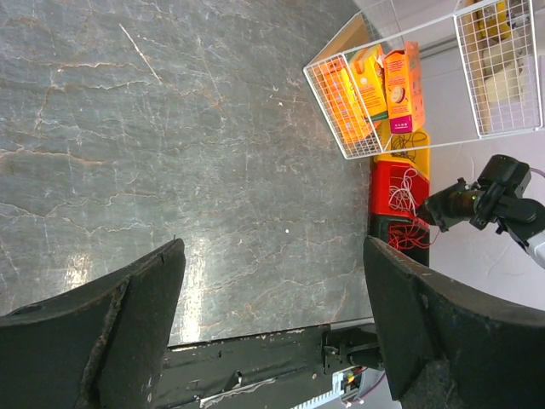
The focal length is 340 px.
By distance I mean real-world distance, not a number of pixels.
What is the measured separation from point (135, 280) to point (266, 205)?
0.397m

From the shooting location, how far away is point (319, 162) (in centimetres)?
60.4

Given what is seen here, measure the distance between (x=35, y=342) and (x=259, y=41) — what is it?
0.525 m

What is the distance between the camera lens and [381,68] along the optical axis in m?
0.582

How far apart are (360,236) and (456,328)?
0.644 m

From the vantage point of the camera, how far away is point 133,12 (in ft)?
1.173

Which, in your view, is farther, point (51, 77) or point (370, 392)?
point (370, 392)

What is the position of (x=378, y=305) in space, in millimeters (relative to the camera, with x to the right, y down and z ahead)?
(38, 38, 127)

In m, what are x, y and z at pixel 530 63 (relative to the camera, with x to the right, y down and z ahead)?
(0.370, -0.208, 0.485)

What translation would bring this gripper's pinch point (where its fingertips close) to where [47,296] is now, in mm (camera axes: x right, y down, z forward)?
(-194, 59, 133)

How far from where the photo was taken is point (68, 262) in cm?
29.6

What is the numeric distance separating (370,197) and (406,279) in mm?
666

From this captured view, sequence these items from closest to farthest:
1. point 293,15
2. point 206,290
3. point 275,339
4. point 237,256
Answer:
1. point 206,290
2. point 237,256
3. point 275,339
4. point 293,15

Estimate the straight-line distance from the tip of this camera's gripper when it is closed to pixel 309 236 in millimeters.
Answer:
422

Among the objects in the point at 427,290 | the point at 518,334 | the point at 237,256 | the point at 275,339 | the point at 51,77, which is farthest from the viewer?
the point at 275,339

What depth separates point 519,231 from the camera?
51.7 centimetres

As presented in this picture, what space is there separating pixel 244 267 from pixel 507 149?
71.4 cm

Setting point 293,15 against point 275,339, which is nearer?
point 275,339

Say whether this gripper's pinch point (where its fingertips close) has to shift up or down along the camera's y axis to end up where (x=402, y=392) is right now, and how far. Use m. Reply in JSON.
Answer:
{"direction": "down", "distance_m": 0.039}

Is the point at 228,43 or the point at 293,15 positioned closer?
the point at 228,43

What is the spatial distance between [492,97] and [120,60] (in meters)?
0.511

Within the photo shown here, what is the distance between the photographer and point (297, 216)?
546 mm

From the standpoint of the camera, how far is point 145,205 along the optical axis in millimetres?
353

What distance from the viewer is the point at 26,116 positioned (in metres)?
0.280

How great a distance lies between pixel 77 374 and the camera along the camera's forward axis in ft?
0.230

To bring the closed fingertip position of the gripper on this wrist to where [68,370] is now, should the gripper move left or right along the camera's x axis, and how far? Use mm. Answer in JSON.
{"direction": "left", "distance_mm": 40}

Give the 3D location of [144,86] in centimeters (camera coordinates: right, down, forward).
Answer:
(-14.5, -12.9, 36.1)
